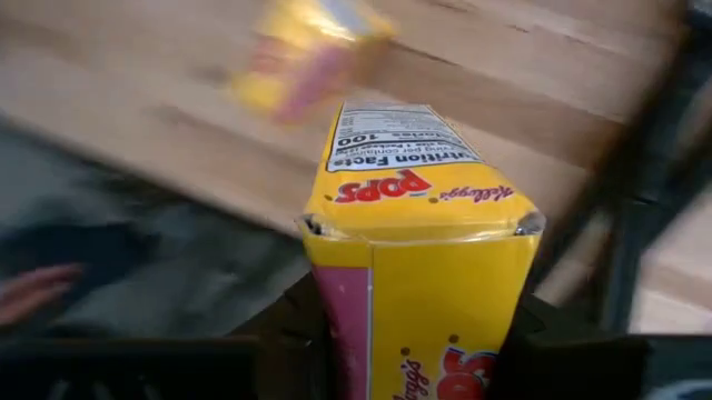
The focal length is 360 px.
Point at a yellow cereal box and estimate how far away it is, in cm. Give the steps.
Location: (417, 261)
Edge pixels: (297, 221), (519, 298)
Apparent size = √((519 − 297)² + (298 − 221)²) = 235 px
Real size ≈ 3.9 cm
Distance from the camera = focal length × real size / apparent size = 360 × 3.9 / 235 = 6.0 cm
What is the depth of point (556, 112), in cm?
29.0
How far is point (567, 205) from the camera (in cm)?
32.3
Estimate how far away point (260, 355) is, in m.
0.035
